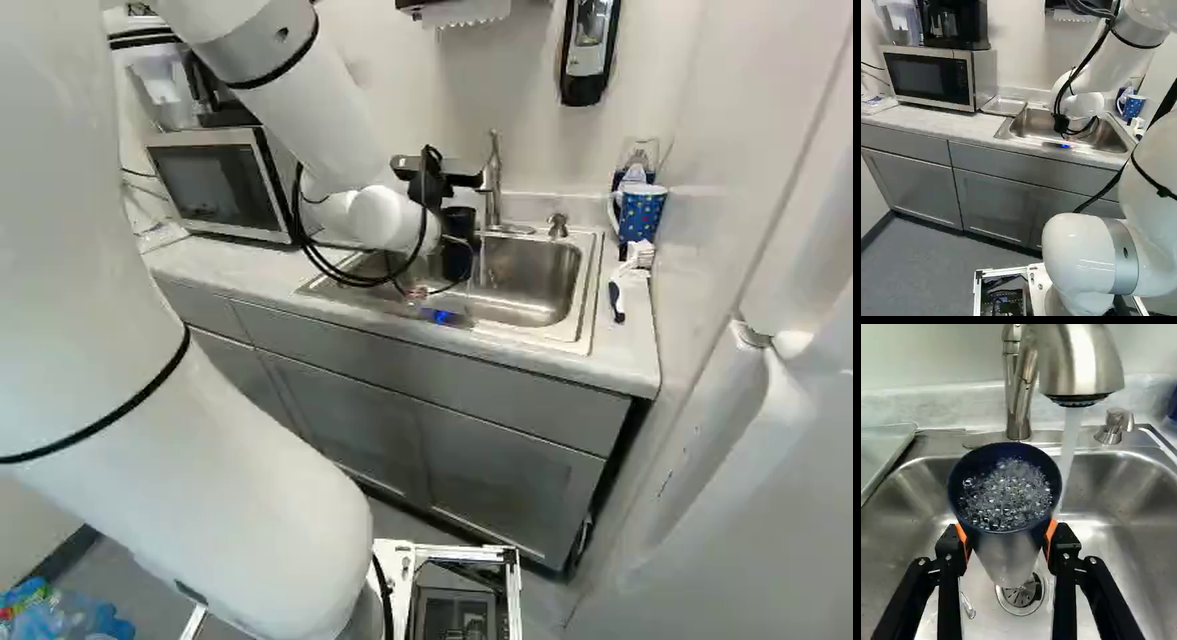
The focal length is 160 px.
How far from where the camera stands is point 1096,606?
10.4cm

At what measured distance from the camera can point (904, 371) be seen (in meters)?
0.347

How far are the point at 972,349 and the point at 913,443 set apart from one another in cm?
24.4

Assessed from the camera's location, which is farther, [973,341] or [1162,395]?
[1162,395]

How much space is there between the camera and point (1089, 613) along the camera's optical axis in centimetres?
31.3

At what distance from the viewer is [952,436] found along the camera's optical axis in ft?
1.265

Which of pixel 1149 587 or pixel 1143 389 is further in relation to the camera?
pixel 1143 389

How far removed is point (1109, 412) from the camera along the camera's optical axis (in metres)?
0.324

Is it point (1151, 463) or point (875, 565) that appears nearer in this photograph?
point (875, 565)

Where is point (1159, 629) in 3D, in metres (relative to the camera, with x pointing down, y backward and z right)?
(0.267, -0.281, 0.253)

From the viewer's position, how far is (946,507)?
42.9 cm

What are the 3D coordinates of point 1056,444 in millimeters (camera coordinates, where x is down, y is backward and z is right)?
(-78, -343, 77)

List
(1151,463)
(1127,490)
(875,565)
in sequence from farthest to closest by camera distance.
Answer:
(1127,490) → (1151,463) → (875,565)

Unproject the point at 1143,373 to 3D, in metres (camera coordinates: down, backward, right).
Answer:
(-0.242, -0.375, 0.277)

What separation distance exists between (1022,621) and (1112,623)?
1.020ft

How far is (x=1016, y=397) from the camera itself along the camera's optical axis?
0.848 feet

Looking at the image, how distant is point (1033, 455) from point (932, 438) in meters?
0.352

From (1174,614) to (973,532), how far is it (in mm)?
388

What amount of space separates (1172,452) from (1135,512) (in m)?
0.134

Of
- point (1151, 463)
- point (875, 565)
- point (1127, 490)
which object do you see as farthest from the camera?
point (1127, 490)

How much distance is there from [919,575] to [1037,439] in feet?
1.013

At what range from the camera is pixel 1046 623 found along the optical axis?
0.308m

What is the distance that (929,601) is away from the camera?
0.318 meters
